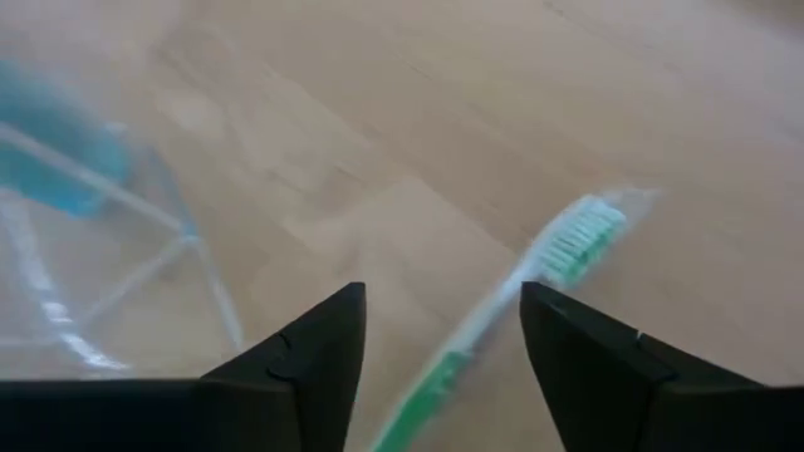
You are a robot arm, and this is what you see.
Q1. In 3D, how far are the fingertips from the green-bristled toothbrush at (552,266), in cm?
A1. 3.6 cm

